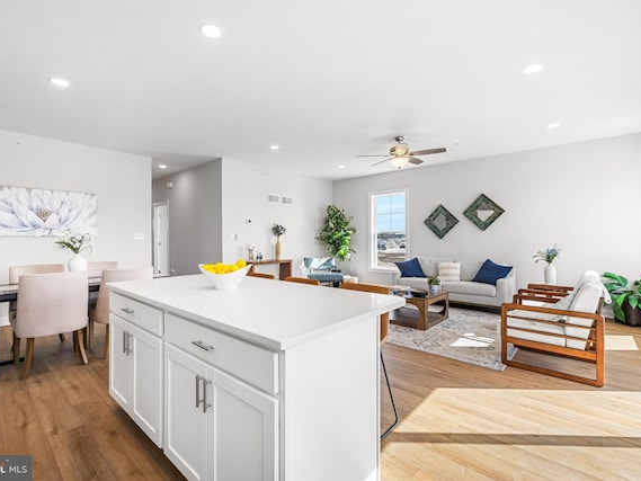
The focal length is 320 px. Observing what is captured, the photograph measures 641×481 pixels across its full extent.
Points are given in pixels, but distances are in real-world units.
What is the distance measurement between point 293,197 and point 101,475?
608cm

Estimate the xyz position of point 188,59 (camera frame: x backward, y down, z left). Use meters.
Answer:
(-2.57, -1.46, 1.06)

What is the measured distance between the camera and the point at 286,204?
7088 millimetres

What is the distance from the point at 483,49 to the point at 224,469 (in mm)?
3101

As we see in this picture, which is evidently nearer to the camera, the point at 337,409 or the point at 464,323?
the point at 337,409

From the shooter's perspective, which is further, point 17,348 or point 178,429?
point 17,348

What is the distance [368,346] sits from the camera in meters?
1.42

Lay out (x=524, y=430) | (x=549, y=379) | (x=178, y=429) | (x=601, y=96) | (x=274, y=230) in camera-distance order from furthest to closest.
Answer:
1. (x=274, y=230)
2. (x=601, y=96)
3. (x=549, y=379)
4. (x=524, y=430)
5. (x=178, y=429)

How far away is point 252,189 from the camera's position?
6385 millimetres

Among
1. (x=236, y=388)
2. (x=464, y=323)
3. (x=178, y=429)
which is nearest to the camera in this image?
(x=236, y=388)

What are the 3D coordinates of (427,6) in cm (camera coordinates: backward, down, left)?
(-202, -146, -66)

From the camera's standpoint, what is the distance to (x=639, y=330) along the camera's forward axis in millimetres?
4231

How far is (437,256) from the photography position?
6.54m

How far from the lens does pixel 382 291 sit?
7.06 feet

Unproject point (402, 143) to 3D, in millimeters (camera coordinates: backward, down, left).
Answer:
(-4732, -1414, -1198)

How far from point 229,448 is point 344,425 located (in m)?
0.44

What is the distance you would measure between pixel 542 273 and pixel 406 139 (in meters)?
3.25

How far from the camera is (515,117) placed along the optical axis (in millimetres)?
3942

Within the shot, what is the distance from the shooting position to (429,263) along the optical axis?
6.23 meters

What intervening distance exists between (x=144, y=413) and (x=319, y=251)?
20.7ft

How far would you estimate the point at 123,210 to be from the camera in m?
5.33

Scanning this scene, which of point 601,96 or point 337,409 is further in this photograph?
point 601,96

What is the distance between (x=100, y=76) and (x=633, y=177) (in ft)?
21.9
